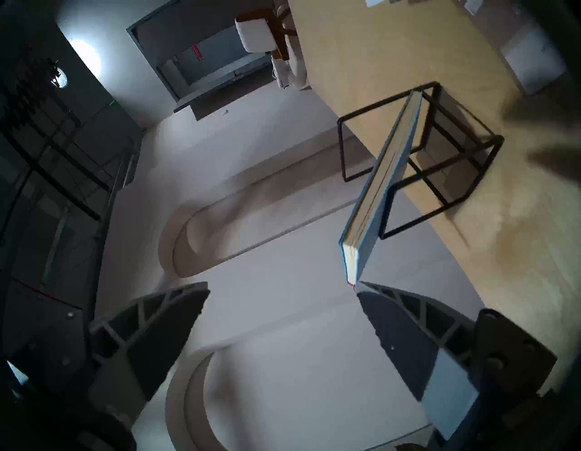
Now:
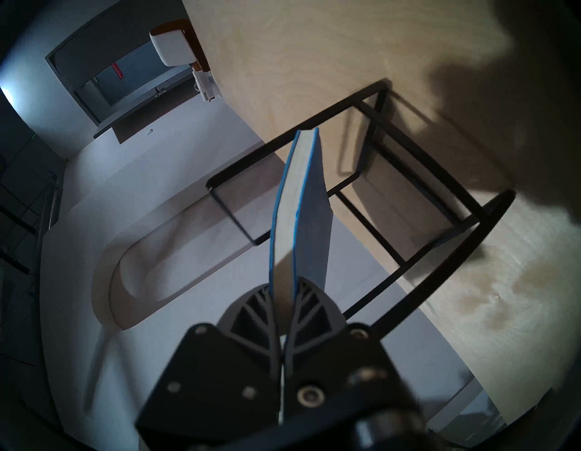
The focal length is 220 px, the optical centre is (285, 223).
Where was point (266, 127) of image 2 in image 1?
[348, 106]
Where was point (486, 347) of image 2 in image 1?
[500, 277]
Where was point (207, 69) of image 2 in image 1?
[286, 58]
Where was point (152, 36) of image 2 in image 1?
[237, 23]
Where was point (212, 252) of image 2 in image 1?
[270, 224]
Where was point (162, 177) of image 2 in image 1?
[235, 154]
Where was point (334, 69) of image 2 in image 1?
[407, 67]
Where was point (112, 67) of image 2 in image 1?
[192, 47]
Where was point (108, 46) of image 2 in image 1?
[191, 26]
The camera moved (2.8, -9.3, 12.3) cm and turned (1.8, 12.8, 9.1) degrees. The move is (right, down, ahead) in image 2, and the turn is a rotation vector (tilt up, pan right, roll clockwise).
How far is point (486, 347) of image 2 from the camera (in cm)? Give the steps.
Match in image 1: (500, 277)
Lens distortion: too large to triangulate
Depth by eye ≈ 18.6 cm
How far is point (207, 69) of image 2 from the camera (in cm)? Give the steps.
Match in image 1: (286, 58)
Lens distortion: too large to triangulate
Depth by eye ≈ 172.3 cm
